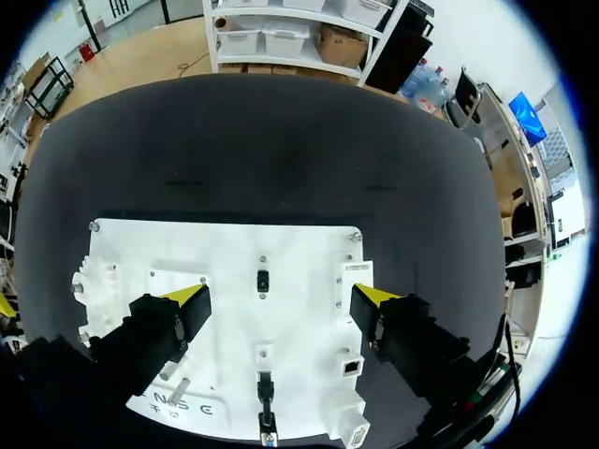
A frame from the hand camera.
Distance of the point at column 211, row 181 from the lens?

Roughly 18.1 centimetres

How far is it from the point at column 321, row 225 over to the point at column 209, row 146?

Roughly 14.3 centimetres

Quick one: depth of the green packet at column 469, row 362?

Not in frame

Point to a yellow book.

Not in this picture

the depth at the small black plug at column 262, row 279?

Roughly 14.5 centimetres

